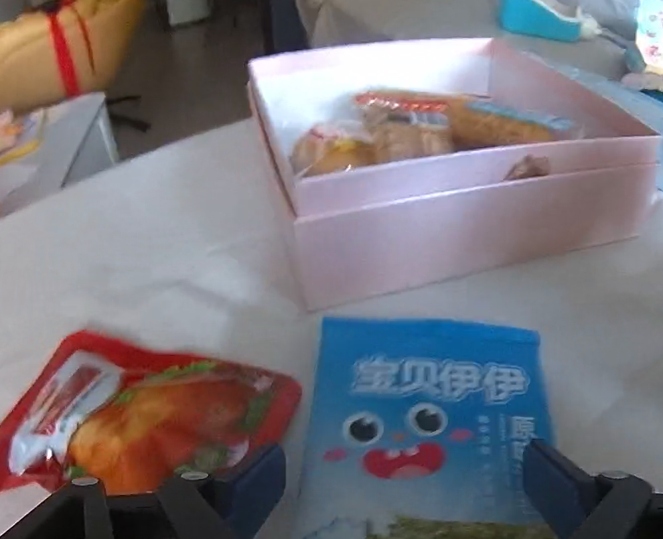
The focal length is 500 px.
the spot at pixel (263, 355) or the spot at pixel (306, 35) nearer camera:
the spot at pixel (263, 355)
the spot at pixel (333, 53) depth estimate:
13 inches
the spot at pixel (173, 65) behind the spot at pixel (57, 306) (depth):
90 inches
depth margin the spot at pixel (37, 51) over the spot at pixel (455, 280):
44 inches
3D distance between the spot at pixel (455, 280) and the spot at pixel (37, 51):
67 inches
